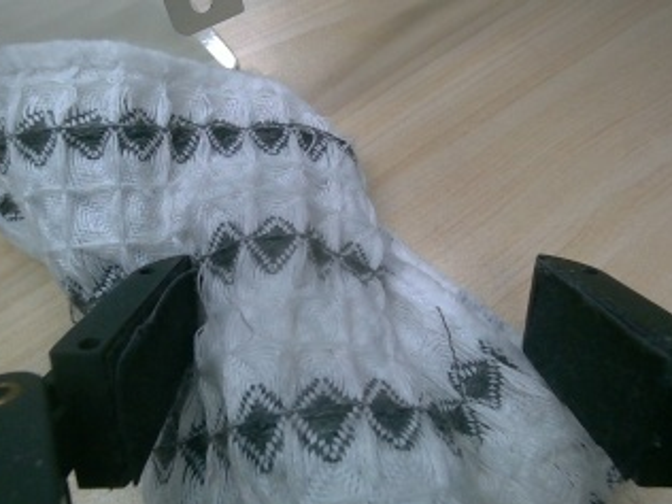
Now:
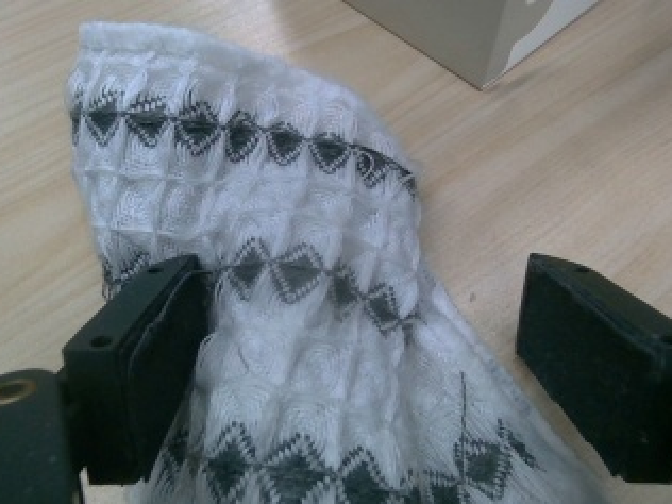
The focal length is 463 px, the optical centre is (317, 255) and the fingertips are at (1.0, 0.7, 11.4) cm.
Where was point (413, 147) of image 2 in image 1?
[338, 120]
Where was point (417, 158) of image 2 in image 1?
[344, 130]
